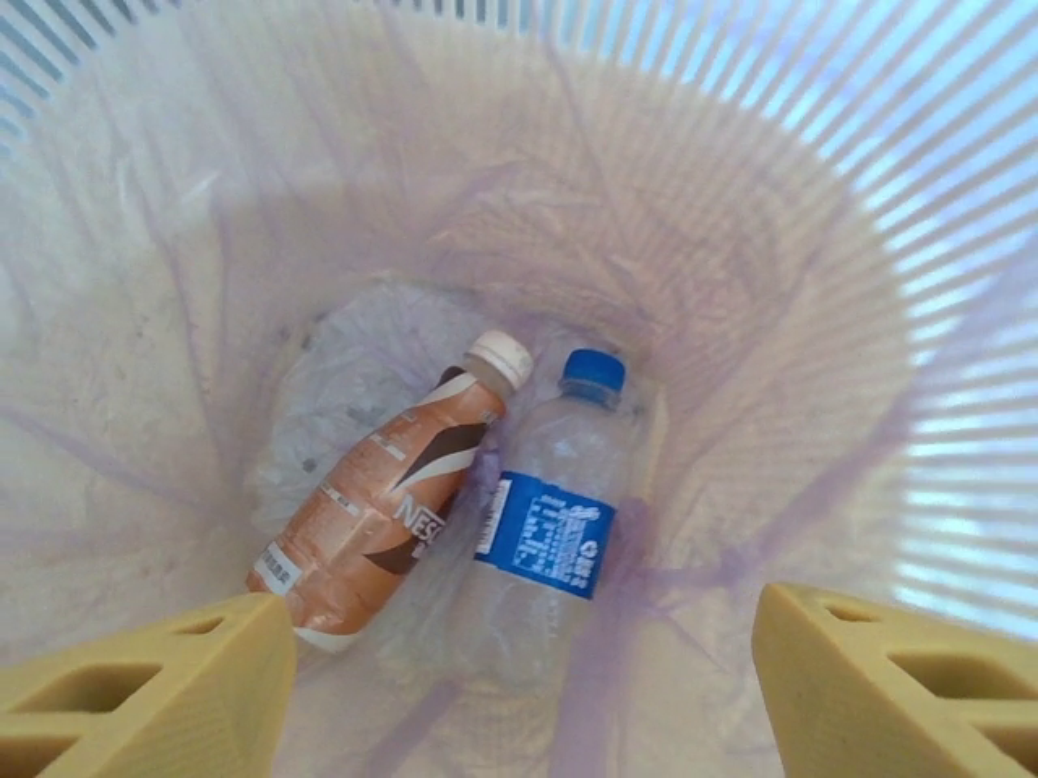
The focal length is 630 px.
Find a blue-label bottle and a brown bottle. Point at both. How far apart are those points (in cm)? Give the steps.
Blue-label bottle: pixel (550, 519), depth ≈ 27.1 cm
Brown bottle: pixel (391, 504), depth ≈ 27.5 cm
Difference across the image ≈ 6.9 cm
Depth difference = 27.5 - 27.1 = 0.4 cm
Straight-line distance = √(difference across the image² + depth difference²) = √(6.9² + 0.4²) = 6.9 cm
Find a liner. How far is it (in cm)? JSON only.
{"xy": [730, 243], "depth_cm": 20.2}
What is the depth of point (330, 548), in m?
0.268
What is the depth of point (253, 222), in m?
0.231
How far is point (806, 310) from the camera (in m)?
0.184
